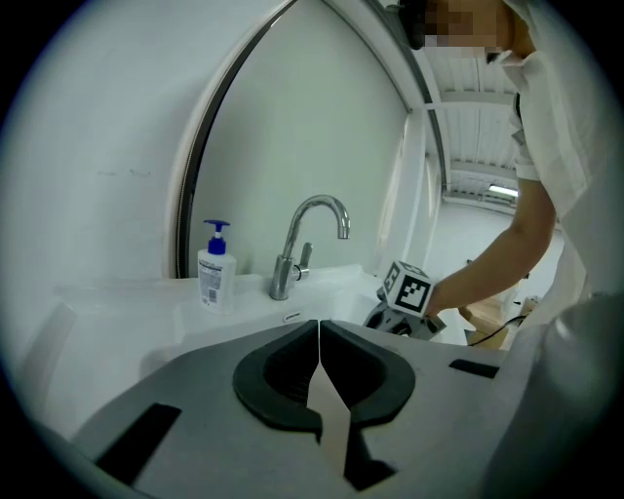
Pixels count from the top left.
From the camera's point of view, is pixel (345,236) or pixel (315,251) farther away? Answer: pixel (315,251)
how far away is pixel (177,238) from pixel (345,236) Answer: ~43 centimeters
I want to know how far pixel (353,113) is from the camera. Answer: ~63 centimeters
How far from the camera would you say pixel (258,299) is? Answer: ~33 centimeters
Pixel (177,238): more than 20 centimeters from the lens or not? Answer: yes
Please tell me the depth of pixel (376,235) as seen from the camera. Answer: ~113 centimeters
